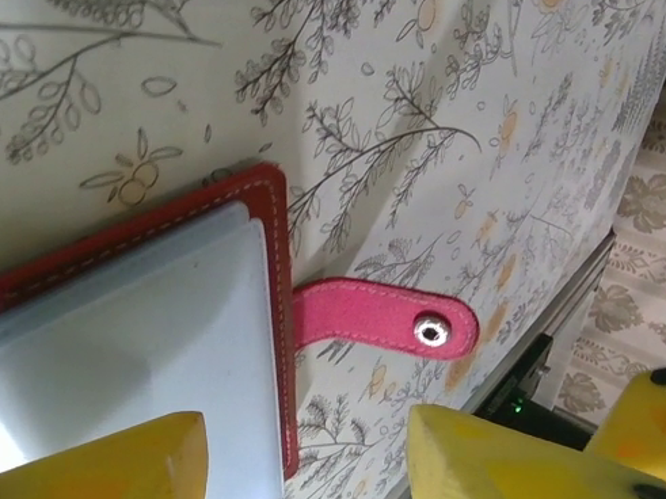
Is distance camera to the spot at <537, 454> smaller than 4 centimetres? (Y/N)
N
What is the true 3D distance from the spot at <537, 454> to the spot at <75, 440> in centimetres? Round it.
Roughly 7 centimetres.
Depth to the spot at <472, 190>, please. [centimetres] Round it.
That's 22 centimetres.
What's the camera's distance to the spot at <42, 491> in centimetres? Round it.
Estimated at 6 centimetres.
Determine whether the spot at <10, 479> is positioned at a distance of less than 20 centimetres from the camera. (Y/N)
Y
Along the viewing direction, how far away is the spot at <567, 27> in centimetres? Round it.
Somewhere near 24 centimetres.
